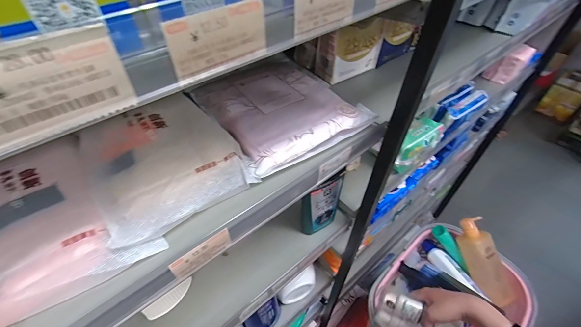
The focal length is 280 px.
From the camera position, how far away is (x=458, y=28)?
0.643 m

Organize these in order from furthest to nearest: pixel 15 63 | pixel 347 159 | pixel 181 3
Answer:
pixel 347 159 > pixel 181 3 > pixel 15 63

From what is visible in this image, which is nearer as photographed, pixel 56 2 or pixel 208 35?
pixel 56 2

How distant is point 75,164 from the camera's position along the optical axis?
0.854ft

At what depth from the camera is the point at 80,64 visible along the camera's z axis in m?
0.112

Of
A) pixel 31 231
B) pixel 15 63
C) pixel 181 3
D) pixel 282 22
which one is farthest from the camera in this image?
pixel 31 231

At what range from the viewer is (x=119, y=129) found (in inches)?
11.37

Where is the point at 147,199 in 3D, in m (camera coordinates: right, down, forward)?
(-0.125, 0.031, 0.248)

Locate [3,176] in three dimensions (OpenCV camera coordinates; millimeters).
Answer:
(-248, 11, 244)

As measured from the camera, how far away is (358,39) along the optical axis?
0.411 metres

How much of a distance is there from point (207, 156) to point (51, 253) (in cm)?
13.8

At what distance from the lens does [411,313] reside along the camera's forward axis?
546mm

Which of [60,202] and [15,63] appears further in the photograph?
[60,202]

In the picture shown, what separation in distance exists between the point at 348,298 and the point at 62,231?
3.813 ft

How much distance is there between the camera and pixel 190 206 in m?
0.259

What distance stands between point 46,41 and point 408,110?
1.061ft

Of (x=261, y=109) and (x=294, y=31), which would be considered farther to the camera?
(x=261, y=109)

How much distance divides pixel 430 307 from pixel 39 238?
0.567 m

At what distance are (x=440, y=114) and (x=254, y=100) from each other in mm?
407

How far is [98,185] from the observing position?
249 mm

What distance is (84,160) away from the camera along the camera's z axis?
0.866ft

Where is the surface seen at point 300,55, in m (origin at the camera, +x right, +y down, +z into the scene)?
(0.017, -0.188, 0.492)

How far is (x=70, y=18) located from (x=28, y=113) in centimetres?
4.0
